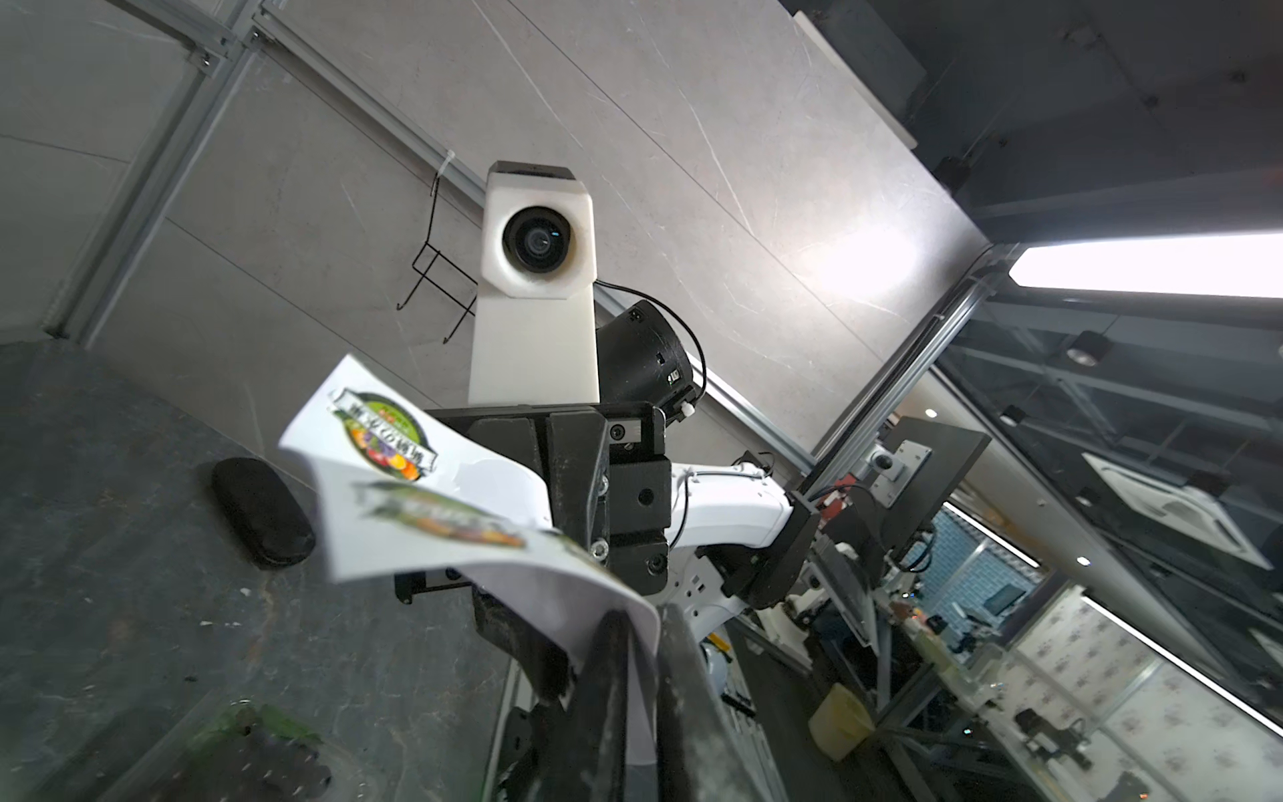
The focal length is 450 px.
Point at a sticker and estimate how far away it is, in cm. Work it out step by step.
Location: (385, 432)
Opposite edges: (354, 391), (417, 479)
Apparent size = sqrt((417 - 354)**2 + (479 - 391)**2) = 108 px
Real size ~ 1.9 cm
Distance from the camera = focal length * real size / apparent size = 450 * 1.9 / 108 = 7.9 cm
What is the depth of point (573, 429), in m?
0.143
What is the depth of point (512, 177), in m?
0.134
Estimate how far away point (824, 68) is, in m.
0.665
